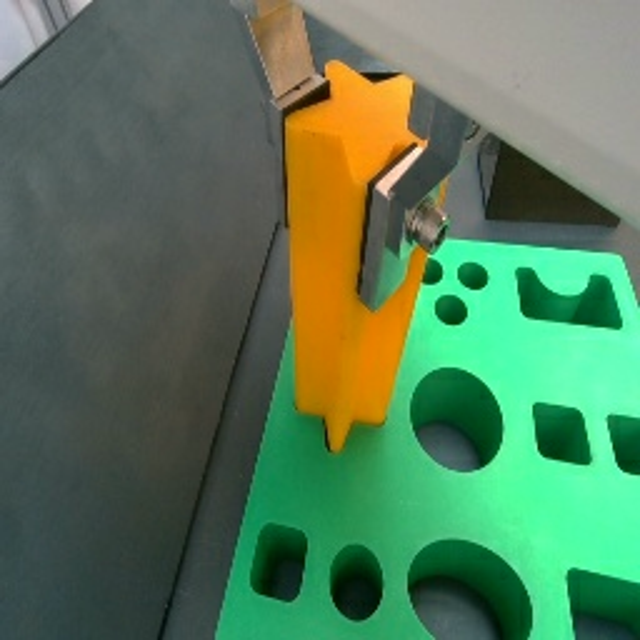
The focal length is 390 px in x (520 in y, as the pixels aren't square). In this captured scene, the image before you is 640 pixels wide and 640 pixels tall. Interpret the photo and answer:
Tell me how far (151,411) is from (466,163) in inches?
14.83

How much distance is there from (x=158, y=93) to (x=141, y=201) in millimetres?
91

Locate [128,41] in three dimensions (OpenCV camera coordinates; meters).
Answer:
(-0.159, -0.183, 0.335)

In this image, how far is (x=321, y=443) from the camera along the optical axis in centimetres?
23.0

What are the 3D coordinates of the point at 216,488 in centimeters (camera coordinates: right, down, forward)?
(-6.8, 8.8, 27.5)

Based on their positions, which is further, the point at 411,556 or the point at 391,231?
the point at 411,556

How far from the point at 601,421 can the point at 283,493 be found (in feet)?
0.598

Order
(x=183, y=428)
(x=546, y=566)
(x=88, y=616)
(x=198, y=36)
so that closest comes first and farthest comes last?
(x=546, y=566) < (x=88, y=616) < (x=183, y=428) < (x=198, y=36)

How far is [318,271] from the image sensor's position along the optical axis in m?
0.154

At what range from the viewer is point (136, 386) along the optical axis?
259mm

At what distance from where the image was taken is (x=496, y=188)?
367mm

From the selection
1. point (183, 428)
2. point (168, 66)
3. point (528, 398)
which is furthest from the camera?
point (168, 66)

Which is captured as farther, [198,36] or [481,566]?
[198,36]

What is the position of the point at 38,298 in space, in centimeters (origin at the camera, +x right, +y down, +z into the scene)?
(-16.4, -1.1, 23.3)

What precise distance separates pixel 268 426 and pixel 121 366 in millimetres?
103

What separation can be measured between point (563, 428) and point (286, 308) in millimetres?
220

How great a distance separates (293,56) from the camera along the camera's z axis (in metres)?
0.129

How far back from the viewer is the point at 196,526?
0.264m

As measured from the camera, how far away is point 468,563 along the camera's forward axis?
0.208 m

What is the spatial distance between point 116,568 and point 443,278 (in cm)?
25.4

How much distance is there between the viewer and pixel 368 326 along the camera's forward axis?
17.1cm

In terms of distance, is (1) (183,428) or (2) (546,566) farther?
(1) (183,428)

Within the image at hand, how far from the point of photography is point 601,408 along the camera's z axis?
0.224 m
